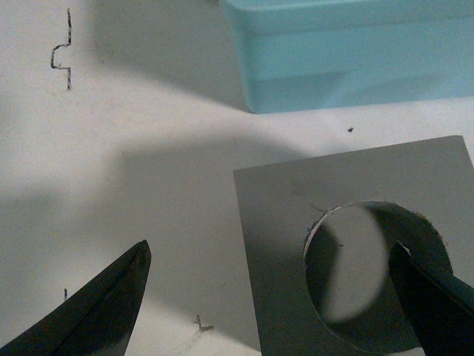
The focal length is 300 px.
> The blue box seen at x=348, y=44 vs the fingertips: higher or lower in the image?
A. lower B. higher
B.
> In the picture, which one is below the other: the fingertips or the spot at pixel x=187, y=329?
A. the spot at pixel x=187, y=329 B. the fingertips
A.
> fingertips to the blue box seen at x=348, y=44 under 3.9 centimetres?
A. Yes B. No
B.
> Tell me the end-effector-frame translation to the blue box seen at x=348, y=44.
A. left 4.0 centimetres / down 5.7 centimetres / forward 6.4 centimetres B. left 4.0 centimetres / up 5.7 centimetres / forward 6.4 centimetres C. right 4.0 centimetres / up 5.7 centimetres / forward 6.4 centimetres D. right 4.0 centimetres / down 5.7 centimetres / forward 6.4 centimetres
C.
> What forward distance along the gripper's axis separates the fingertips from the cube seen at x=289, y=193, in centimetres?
1.5 centimetres
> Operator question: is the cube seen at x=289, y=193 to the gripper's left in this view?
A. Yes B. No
B.
